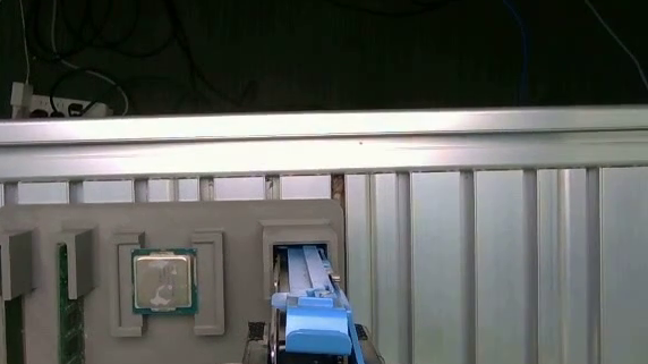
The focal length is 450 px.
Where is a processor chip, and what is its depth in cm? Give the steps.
Location: (163, 273)
Edge pixels: (164, 251), (164, 313)
Apparent size = 313 − 251 = 62 px
Physical size ≈ 3.6 cm
Distance = focal length × physical size ÷ apparent size = 450 × 3.6 ÷ 62 = 26.1 cm
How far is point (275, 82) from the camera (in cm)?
110.0
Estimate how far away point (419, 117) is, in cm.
27.4
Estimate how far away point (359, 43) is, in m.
1.10
